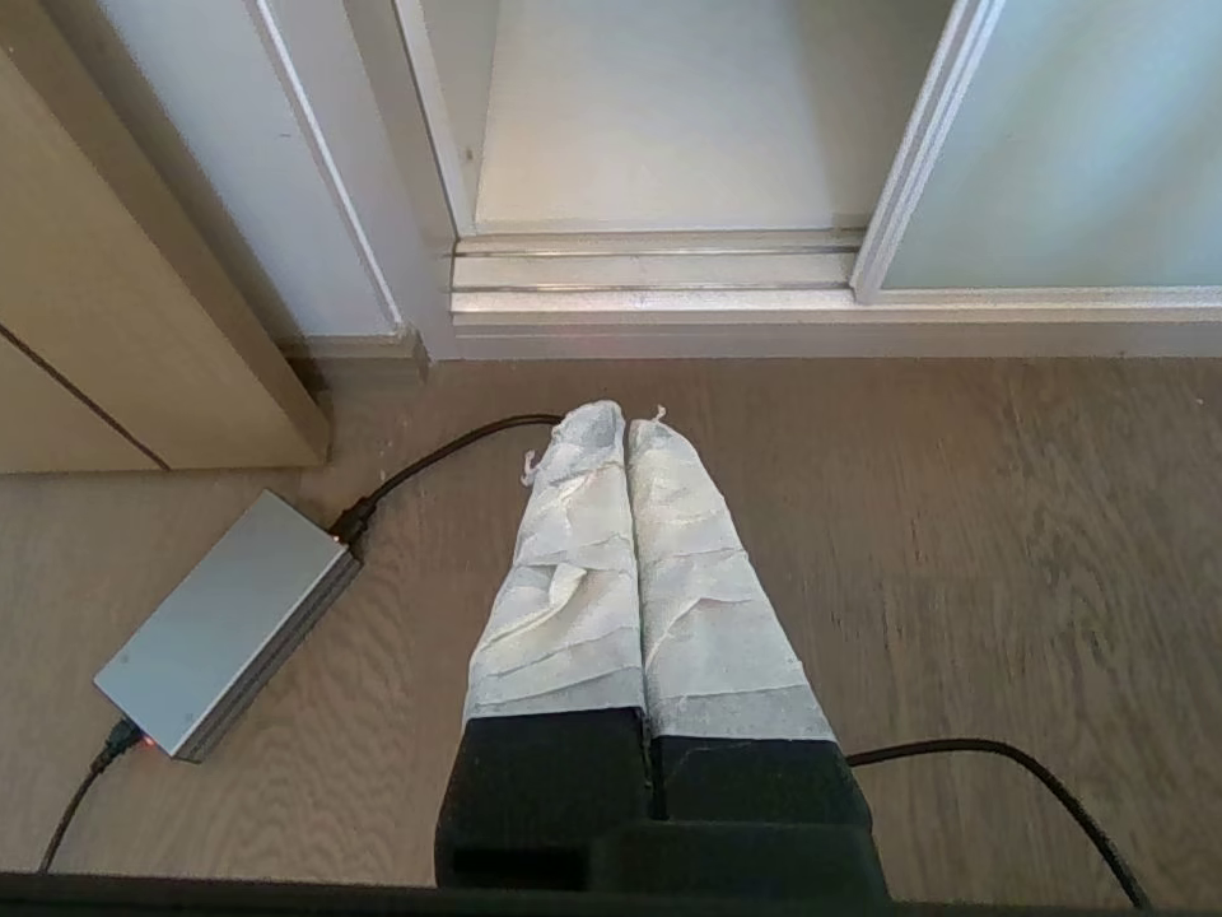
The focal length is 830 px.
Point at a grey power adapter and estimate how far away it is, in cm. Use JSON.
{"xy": [195, 664], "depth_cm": 66.3}
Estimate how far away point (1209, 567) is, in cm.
69.6
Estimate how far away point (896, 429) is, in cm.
76.9
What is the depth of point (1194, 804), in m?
0.622
